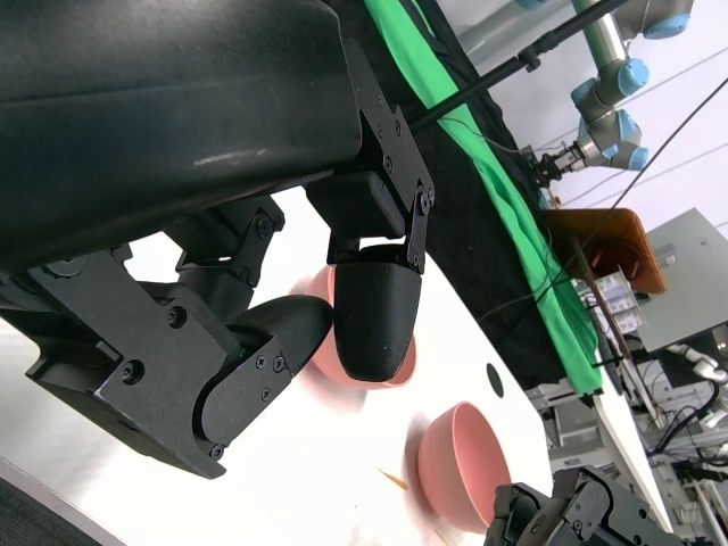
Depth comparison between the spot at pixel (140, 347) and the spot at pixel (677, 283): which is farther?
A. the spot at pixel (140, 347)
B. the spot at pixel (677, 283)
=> B. the spot at pixel (677, 283)
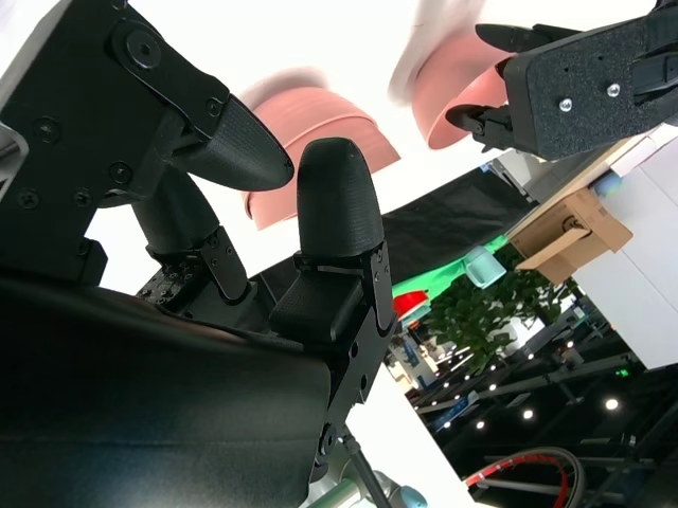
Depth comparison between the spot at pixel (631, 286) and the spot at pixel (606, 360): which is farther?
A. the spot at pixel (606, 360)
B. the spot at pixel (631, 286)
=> A. the spot at pixel (606, 360)
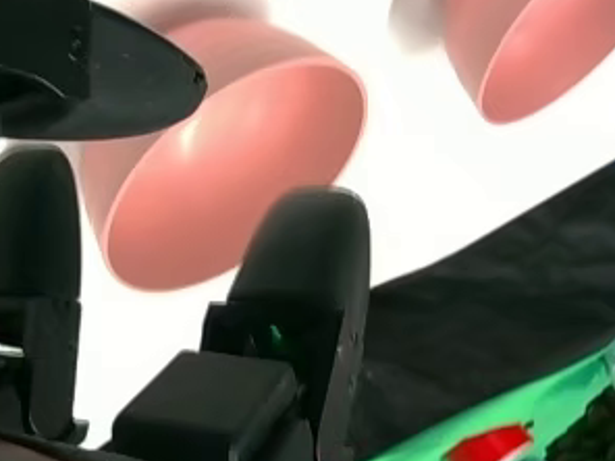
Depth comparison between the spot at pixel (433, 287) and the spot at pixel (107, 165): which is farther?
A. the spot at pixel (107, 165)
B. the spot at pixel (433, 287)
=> B. the spot at pixel (433, 287)
